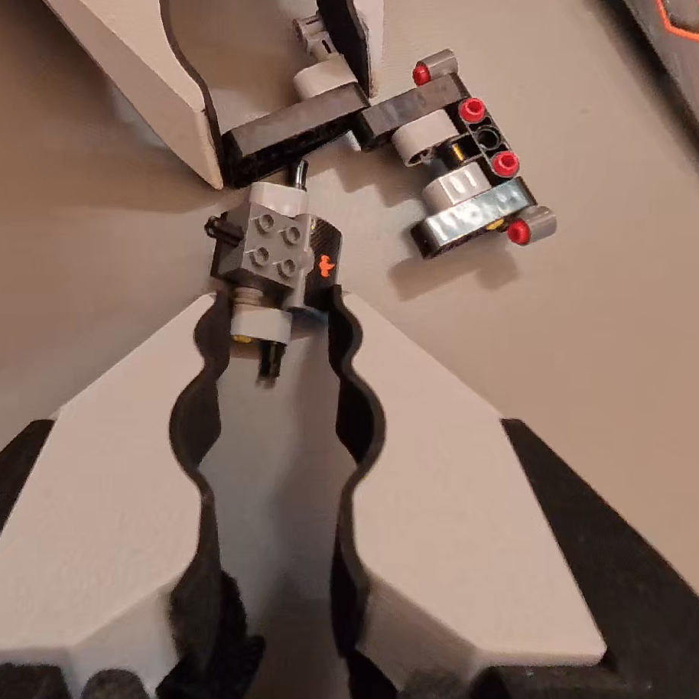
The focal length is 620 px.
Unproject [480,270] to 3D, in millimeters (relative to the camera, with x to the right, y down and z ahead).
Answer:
(33, -21, 168)

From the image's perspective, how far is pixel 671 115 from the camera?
7.30 inches

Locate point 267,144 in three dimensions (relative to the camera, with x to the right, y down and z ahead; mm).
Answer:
(-21, -49, 148)

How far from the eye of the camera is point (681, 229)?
7.04 inches

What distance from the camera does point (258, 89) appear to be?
6.57 inches

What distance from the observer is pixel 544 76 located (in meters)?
0.181

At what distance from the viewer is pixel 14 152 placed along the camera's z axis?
0.500 ft

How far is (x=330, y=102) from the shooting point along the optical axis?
152mm

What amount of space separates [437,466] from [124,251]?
0.105 metres

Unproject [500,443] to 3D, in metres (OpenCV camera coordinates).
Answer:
(0.021, 0.014, 0.092)

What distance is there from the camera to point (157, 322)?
0.151 m

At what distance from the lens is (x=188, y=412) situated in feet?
0.314

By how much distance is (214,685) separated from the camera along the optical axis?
137 millimetres
